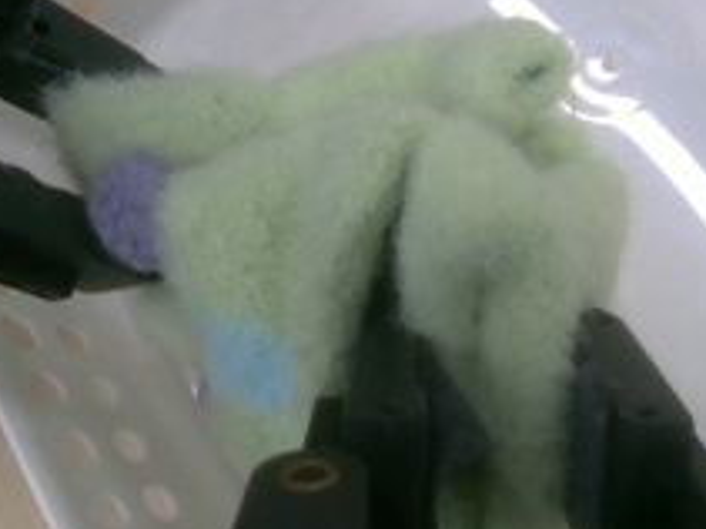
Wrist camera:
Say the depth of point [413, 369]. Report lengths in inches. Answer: 3.2 in
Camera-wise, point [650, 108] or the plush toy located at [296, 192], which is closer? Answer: the plush toy located at [296, 192]
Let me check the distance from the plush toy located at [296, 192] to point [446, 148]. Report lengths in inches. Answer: 0.8 in
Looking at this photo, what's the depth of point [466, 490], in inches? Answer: 3.5 in
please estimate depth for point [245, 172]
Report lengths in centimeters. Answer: 9.2 cm
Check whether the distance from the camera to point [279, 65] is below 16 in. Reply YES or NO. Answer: YES
